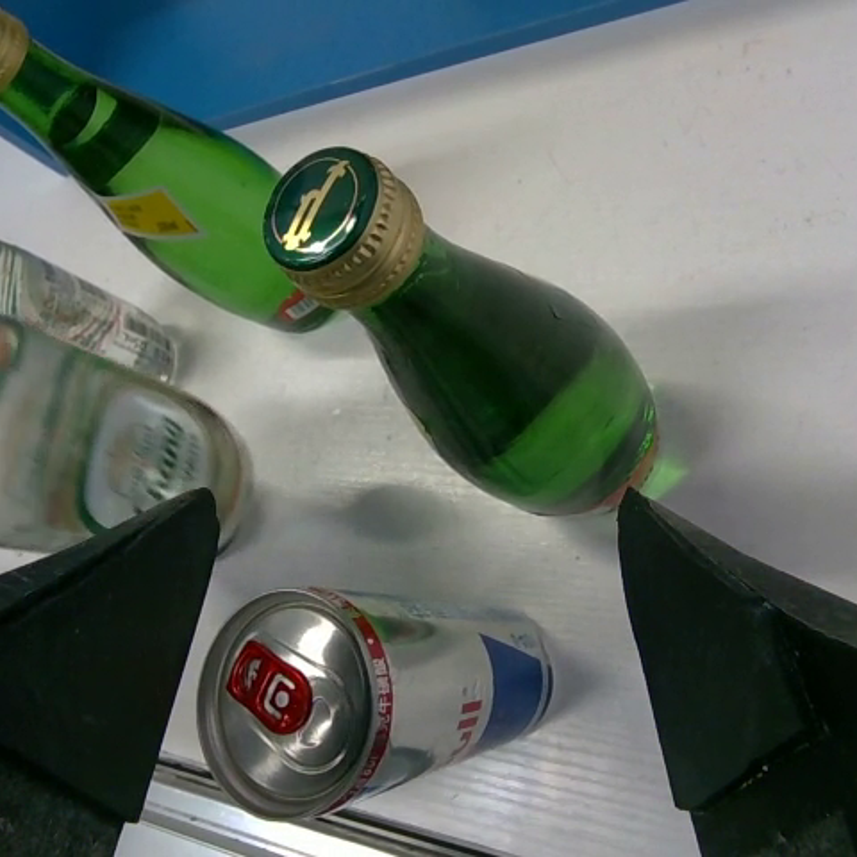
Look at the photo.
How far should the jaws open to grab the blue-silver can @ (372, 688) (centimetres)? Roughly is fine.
Just about 5 cm.
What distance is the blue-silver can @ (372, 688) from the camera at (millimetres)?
Depth: 157 mm.
